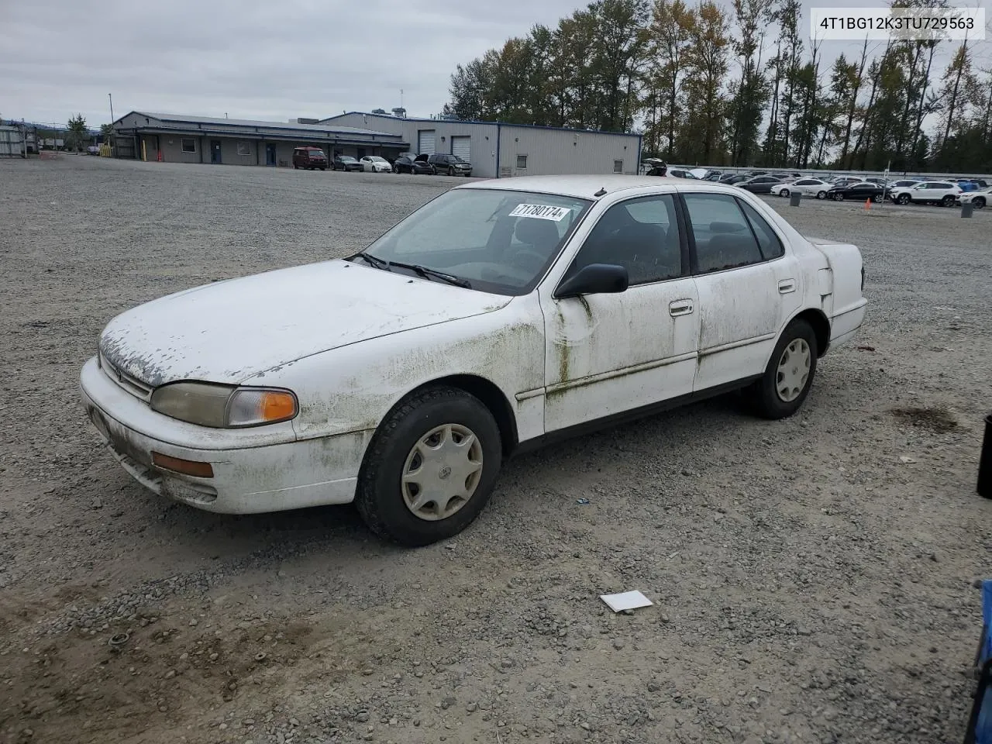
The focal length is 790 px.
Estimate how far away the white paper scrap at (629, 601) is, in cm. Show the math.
Edges: (599, 597), (653, 603)
Actual size: about 21.9 cm
Size in the image = sqrt((653 - 599)^2 + (603 - 597)^2) = 54 px
Distance from the camera = focal length * actual size / size in the image = 790 * 21.9 / 54 = 320.4 cm
